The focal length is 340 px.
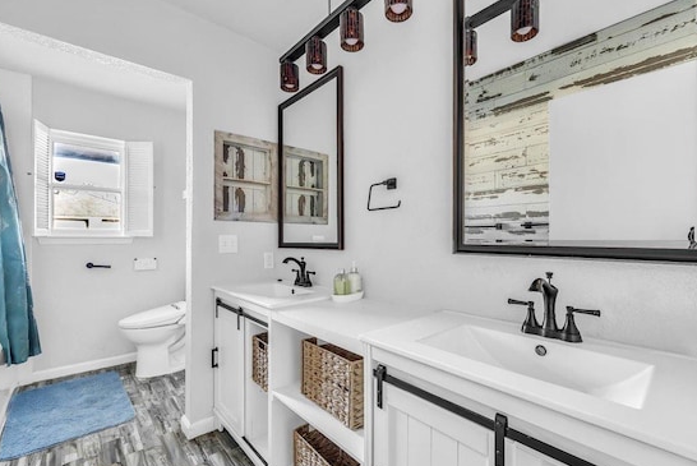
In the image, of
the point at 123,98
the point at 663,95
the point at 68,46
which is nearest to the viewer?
the point at 663,95

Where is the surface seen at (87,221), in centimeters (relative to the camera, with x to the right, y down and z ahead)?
(-236, -10, 316)

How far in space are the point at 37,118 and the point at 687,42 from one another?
3983 mm

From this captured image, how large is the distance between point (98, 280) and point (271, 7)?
107 inches

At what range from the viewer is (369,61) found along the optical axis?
1815mm

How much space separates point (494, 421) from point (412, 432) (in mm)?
266

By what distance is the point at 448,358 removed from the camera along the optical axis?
0.84 metres

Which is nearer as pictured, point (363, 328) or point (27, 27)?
point (363, 328)

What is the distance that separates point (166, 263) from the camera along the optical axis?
3.45m

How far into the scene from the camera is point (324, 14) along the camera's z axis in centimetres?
208

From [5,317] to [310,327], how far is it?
2.23m

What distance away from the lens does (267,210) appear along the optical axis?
2.42m

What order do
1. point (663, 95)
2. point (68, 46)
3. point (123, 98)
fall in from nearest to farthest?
point (663, 95) < point (68, 46) < point (123, 98)

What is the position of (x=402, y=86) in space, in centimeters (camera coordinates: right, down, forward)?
(26, -70, 163)

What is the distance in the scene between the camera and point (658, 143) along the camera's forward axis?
0.90 metres

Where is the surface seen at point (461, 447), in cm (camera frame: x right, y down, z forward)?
(27, 51, 78)

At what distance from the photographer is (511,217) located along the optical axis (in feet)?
4.00

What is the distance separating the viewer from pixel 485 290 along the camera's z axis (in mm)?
1289

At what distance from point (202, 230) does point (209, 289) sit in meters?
0.37

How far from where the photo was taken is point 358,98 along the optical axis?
6.17 ft

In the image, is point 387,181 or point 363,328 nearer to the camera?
point 363,328

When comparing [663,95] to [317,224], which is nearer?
[663,95]

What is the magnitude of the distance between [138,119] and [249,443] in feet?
10.2
